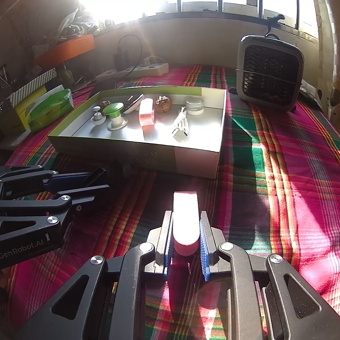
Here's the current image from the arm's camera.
(1) please estimate depth for pixel (132,227)
Answer in a sentence.
Solution: I'd say 12.8 cm.
(2) Pixel (126,254) from the box at (198,162), distance? Tell me briefly.
Solution: 9.6 cm or so.
(3) Estimate how far from the lens pixel (277,262) is. Answer in a sentence.
Solution: That's 5.5 cm.
(4) camera distance: pixel (126,254) less than the box at (198,162)? Yes or no?
Solution: Yes
(5) Is it pixel (120,66) or pixel (128,270) that's farther from the camera? Answer in a sentence.
Solution: It's pixel (120,66).
(6) Which one's nearer, pixel (236,58) or pixel (92,73)? Answer in a sentence.
Solution: Pretty sure it's pixel (236,58).
